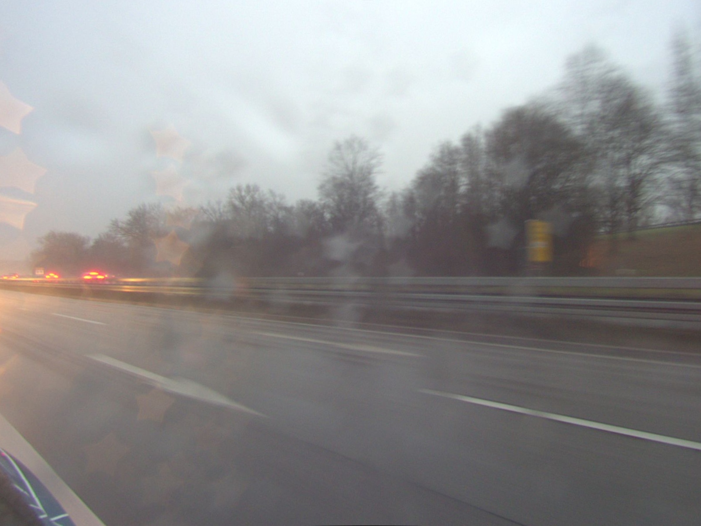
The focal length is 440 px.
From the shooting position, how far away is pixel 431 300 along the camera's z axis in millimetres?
10801

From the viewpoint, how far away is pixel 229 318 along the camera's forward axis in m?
14.5

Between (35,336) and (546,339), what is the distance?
39.2 ft

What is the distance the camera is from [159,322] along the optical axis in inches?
523

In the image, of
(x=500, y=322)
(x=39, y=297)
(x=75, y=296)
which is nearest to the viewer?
(x=500, y=322)

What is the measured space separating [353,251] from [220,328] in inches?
1412

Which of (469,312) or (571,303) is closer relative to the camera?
(571,303)

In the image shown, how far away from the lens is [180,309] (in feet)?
59.7

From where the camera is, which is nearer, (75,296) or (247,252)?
(75,296)

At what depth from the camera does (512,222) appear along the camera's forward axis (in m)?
36.4

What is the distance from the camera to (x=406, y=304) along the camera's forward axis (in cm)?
1134

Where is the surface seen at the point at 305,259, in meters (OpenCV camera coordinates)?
(-5.13, -0.40, 50.20)

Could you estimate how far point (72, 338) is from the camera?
1053 centimetres

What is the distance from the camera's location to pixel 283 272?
50.4m

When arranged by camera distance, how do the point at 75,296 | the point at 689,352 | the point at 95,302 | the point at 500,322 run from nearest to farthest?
the point at 689,352 < the point at 500,322 < the point at 95,302 < the point at 75,296

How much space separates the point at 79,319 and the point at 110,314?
1264 mm

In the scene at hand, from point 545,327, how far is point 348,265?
38.7 m

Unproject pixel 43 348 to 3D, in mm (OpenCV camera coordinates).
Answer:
(-6221, 1684, 9180)

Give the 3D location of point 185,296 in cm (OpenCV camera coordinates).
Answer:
(-732, 146, 1983)

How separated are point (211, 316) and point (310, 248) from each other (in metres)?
35.1

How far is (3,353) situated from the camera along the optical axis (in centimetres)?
878

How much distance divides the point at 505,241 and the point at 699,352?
3694 centimetres

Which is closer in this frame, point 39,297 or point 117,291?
point 117,291
